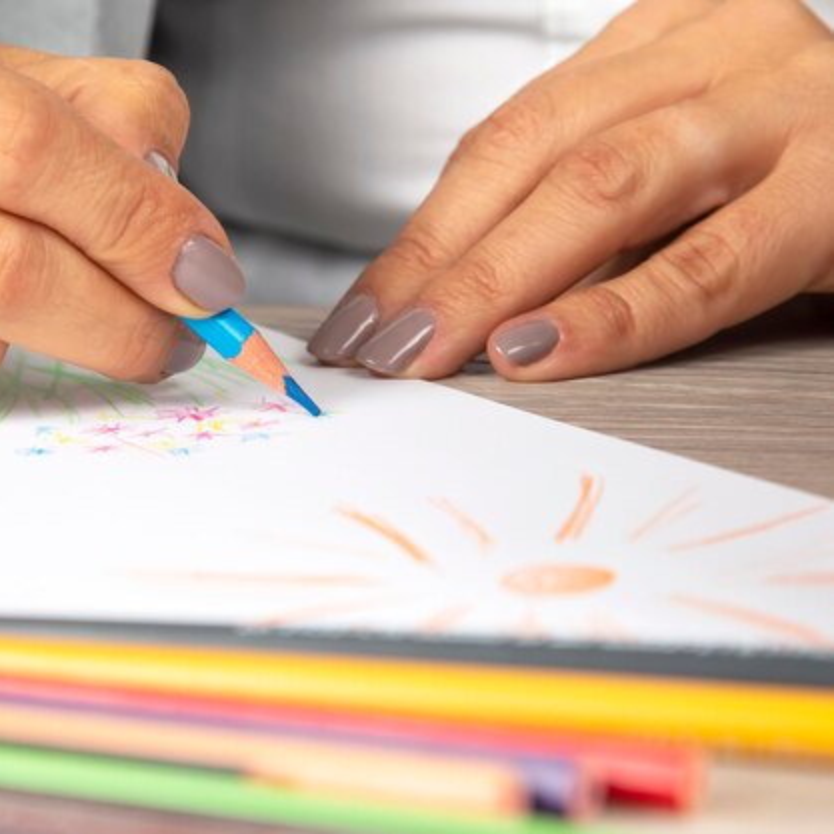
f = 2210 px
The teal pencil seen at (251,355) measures 0.7 centimetres across.
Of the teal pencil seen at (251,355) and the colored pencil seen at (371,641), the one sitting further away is the teal pencil.
